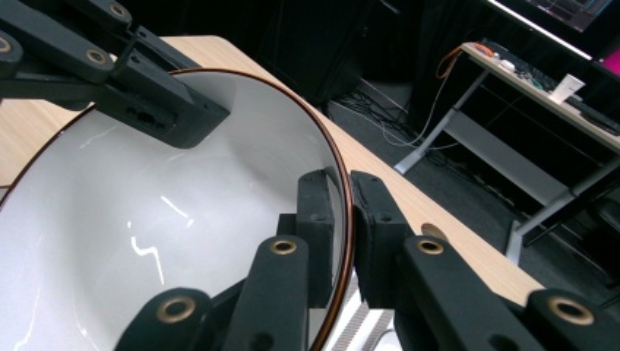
Pick the farther one: the point at <344, 196> or the bowl @ <182, 190>. bowl @ <182, 190>
Which of the point at <104, 149> and the point at <607, 183> is at the greater distance from the camera? point at <607, 183>
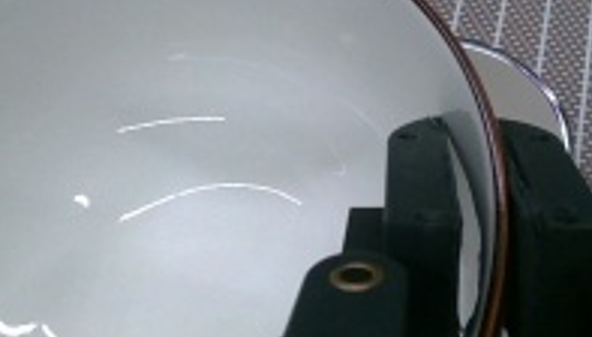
Pick the farther one: the point at <551, 284> or the point at <314, 242>. point at <314, 242>
Which of the point at <178, 257> and the point at <584, 254> is at the greater distance from the camera? point at <178, 257>
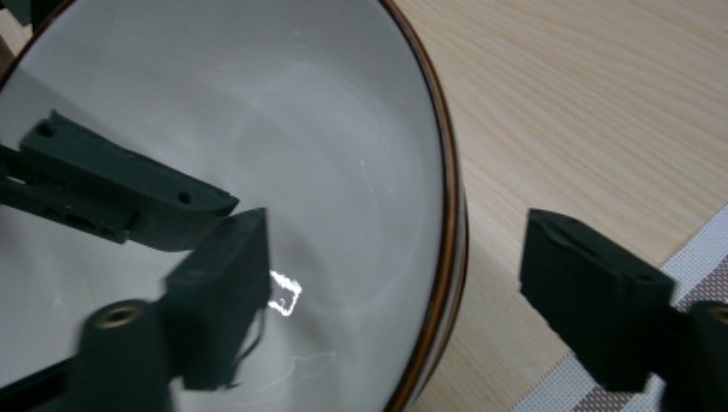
Pick the farther one: the point at <668, 157> or the point at <258, 33>. point at <668, 157>
Which of the point at <241, 62> and the point at <495, 74> is at the greater distance from the camera? point at <495, 74>
